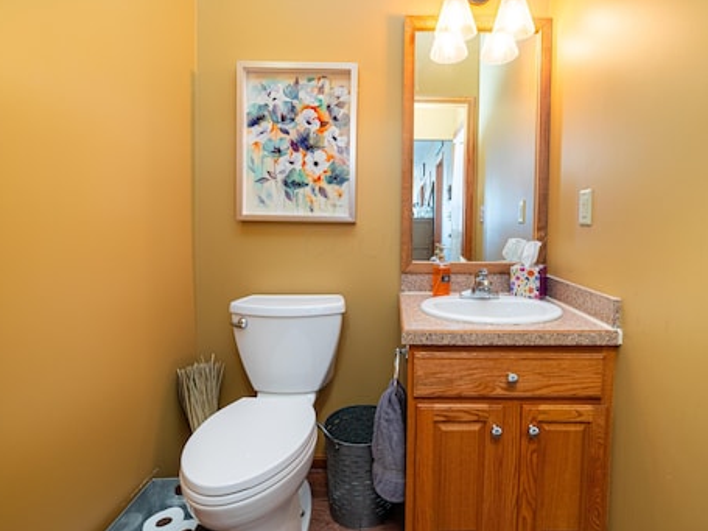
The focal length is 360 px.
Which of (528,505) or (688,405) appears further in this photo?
(528,505)

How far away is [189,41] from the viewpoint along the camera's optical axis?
1.53 metres

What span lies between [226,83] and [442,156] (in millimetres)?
976

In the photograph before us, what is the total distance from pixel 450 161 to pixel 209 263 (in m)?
1.14

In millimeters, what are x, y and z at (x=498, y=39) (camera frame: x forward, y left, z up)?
(1306, -588, 906)

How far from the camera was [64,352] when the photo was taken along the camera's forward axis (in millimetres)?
1082

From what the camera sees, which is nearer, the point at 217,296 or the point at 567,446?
the point at 567,446

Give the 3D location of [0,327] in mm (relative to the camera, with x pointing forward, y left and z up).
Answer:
(928, 767, -131)

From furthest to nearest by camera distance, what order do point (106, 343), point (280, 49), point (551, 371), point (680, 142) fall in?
point (280, 49) → point (106, 343) → point (551, 371) → point (680, 142)

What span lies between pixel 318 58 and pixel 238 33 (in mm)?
351

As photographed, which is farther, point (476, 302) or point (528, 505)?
point (476, 302)

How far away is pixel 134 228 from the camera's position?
4.30 ft

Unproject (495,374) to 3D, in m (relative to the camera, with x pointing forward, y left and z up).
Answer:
(1.02, -0.42, -0.31)

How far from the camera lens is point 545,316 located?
3.46 feet

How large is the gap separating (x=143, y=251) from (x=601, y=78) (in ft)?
5.35

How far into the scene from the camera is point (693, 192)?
2.19ft

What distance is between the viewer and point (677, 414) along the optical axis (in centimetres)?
74

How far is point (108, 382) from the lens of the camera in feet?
4.04

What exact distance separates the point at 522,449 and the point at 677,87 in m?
1.03

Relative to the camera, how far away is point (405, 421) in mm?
1226

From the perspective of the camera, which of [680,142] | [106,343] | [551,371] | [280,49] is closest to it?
[680,142]

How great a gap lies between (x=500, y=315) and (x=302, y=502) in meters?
1.07

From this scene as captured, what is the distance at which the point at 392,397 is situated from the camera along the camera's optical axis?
3.93ft
